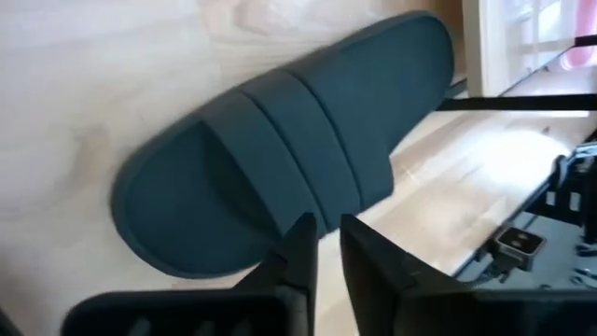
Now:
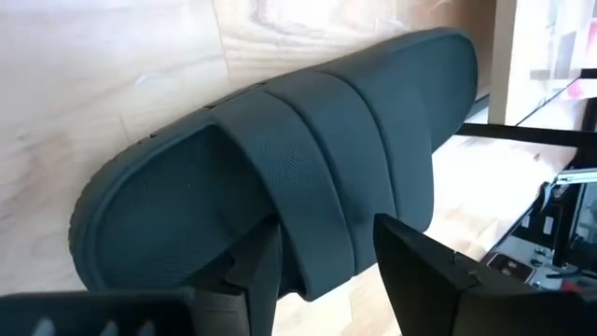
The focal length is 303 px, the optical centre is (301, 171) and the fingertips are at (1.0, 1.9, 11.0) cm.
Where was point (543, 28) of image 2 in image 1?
[516, 5]
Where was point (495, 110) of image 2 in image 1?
[473, 85]
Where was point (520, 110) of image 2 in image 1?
[501, 83]
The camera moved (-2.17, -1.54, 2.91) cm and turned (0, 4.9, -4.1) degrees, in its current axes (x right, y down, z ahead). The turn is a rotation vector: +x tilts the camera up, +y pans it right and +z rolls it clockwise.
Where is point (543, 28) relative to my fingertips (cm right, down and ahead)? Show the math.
Same point in image 1: (516, 5)
Lens distortion: small
Corrected for the turn = (516, 5) rotated by (0, -4.9, 4.1) degrees = (490, 28)
Disparity in x = 490 - 543 = -53 px
Pixels from centre = 490 - 301 = 189 px
Depth = (focal length × move right - pixels from centre × move ahead) / disparity = (303 × (-2.17) - 189 × 2.91) / (-53) = (-657.51 - 549.99) / (-53) = -1207.5 / (-53) = 22.8 cm
Right of the camera ≈ 18.5 cm
Down from the camera ≈ -10.9 cm
Offset = (right, down, depth) - fingertips = (18.5, -10.9, 22.8) - (1.0, 1.9, 11.0) = (17.5, -12.8, 11.8) cm
If I closed now, would that point be between the fingertips? no
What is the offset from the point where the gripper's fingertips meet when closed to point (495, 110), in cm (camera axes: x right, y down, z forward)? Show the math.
Same point in image 1: (473, 85)
Lens distortion: small
Corrected for the turn = (473, 85) rotated by (0, -4.9, 4.1) degrees = (446, 100)
Disparity in x = 446 - 495 = -49 px
Pixels from centre = 446 - 301 = 145 px
Depth = (focal length × move right - pixels from centre × move ahead) / disparity = (303 × (-2.17) - 145 × 2.91) / (-49) = (-657.51 - 421.95) / (-49) = -1079.46 / (-49) = 22.0 cm
Right of the camera ≈ 14.3 cm
Down from the camera ≈ -4.5 cm
Offset = (right, down, depth) - fingertips = (14.3, -4.5, 22.0) - (1.0, 1.9, 11.0) = (13.3, -6.4, 11.0) cm
If I closed now, would that point be between the fingertips? no
